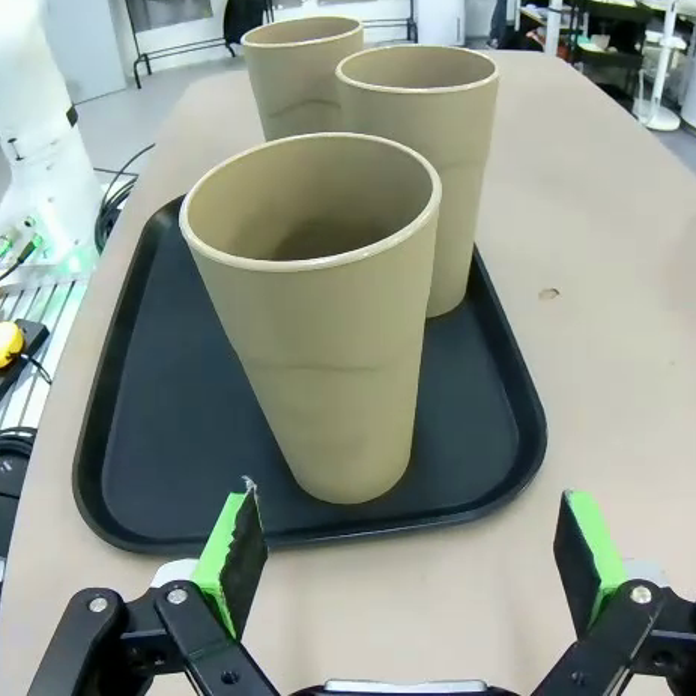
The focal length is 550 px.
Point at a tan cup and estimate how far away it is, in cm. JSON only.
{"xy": [308, 230], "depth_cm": 22.7}
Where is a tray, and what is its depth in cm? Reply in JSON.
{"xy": [175, 426], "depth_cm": 30.0}
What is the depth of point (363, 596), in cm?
23.6
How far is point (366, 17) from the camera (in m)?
3.469
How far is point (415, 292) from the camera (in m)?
0.176
